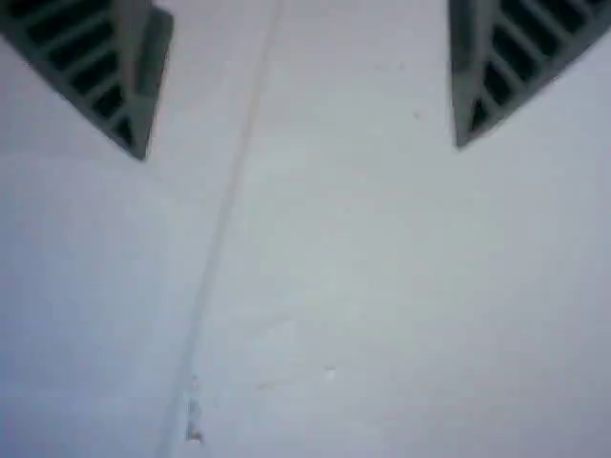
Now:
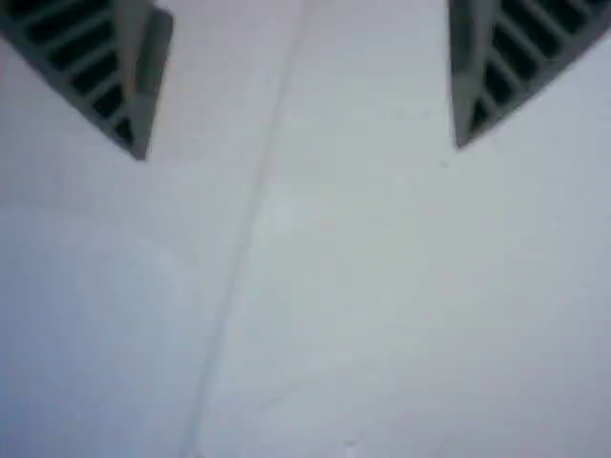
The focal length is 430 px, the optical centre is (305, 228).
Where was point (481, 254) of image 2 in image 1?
[484, 281]
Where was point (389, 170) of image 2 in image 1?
[397, 202]
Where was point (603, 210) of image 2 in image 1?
[598, 241]
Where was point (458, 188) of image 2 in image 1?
[461, 219]
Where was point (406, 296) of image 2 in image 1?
[413, 320]
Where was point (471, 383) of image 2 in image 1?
[476, 406]
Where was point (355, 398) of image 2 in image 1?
[364, 420]
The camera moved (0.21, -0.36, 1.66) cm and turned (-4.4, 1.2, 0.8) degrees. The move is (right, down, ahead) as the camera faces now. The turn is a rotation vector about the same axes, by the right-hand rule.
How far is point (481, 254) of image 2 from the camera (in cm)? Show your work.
Match in image 1: (484, 281)
Lens distortion: small
With the camera's turn undone = (484, 281) rotated by (4.4, -1.2, -0.8) degrees = (473, 245)
Shift in y = 245 - 254 = -9 px, too small to triangulate
Estimated depth ≈ 20.4 cm
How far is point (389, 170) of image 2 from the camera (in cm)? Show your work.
Match in image 1: (397, 202)
Lens distortion: small
With the camera's turn undone = (397, 202) rotated by (4.4, -1.2, -0.8) degrees = (388, 168)
Shift in y = 168 - 170 = -2 px, too small to triangulate
Estimated depth ≈ 20.1 cm
